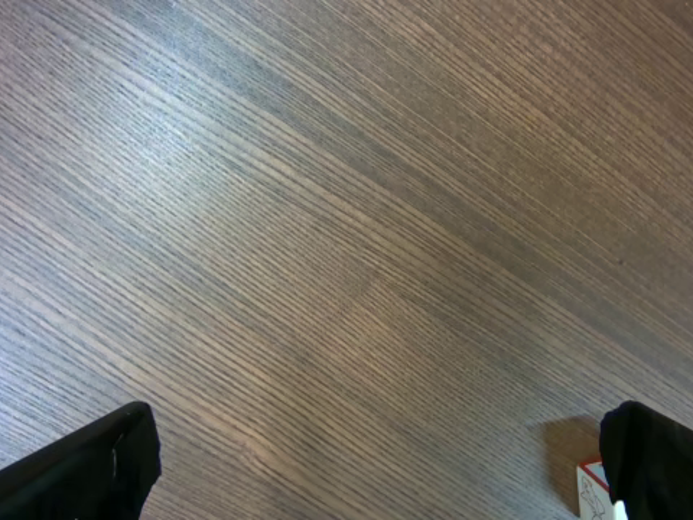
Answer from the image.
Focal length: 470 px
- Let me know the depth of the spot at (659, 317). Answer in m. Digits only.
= 0.216
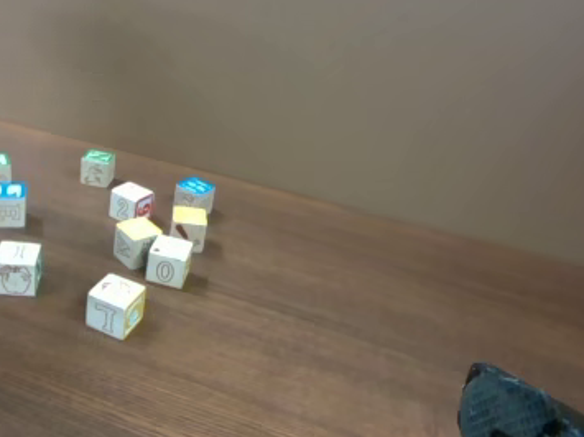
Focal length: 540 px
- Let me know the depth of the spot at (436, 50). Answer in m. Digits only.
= 0.557
